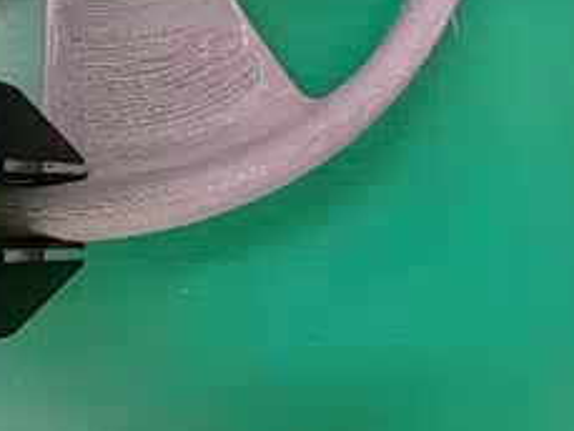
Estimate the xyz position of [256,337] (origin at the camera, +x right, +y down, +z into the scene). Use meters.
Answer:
(-0.016, 0.065, 0.292)

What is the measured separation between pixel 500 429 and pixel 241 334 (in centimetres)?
15.5

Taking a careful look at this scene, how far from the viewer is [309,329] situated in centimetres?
29.4

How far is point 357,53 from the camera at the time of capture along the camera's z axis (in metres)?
0.31

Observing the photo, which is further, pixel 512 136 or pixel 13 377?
pixel 512 136

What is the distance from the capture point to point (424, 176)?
0.30 m

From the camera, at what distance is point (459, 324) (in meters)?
0.30

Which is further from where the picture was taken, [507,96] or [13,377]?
[507,96]

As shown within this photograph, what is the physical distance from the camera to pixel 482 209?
0.30 m

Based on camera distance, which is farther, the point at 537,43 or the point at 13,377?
the point at 537,43

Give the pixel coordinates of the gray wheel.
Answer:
(144, 81)

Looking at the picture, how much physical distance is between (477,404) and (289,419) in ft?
0.35

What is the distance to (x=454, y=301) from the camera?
301mm

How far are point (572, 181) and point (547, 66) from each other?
0.07 meters

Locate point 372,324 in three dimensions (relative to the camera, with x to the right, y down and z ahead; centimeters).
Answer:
(4.7, 6.0, 29.7)

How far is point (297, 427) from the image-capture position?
0.29 meters

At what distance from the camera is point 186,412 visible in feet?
0.94

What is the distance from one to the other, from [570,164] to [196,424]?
10.05 inches
